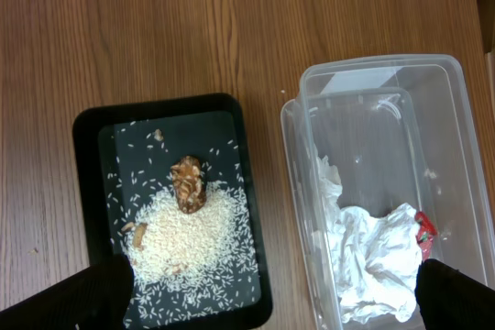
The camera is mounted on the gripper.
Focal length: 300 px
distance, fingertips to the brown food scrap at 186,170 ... 0.282 m
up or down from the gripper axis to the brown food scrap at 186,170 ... down
